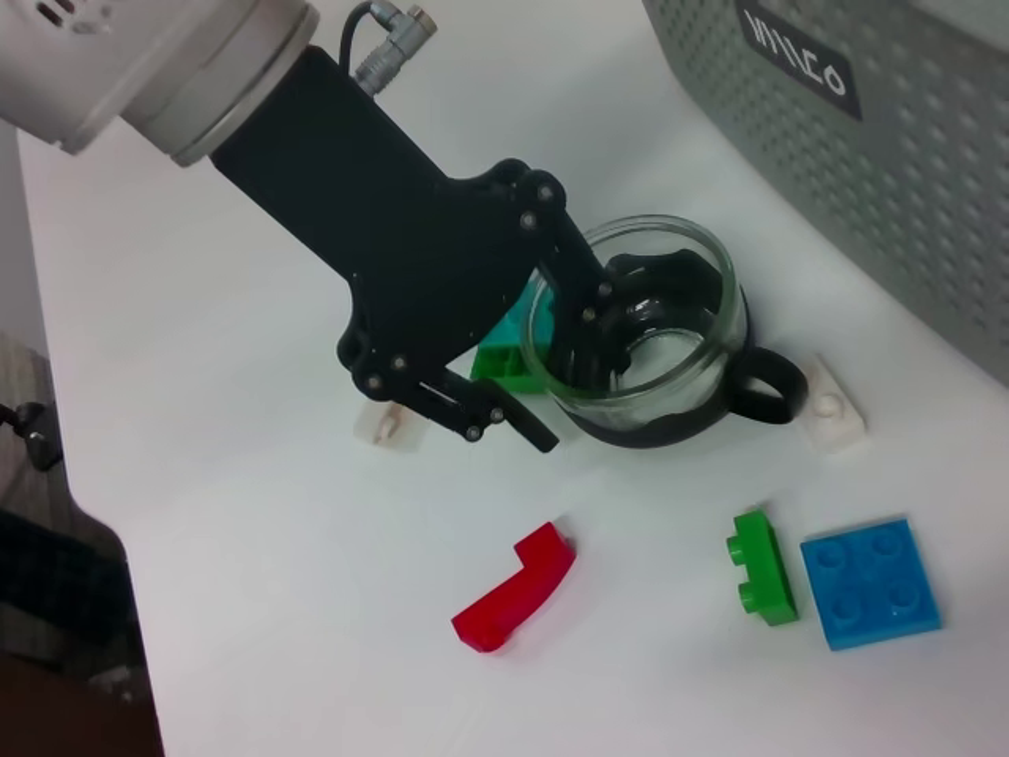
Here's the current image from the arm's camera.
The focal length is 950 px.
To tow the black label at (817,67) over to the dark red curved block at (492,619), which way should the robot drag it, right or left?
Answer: left
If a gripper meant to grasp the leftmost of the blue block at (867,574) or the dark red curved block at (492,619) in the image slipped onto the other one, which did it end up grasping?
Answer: the blue block
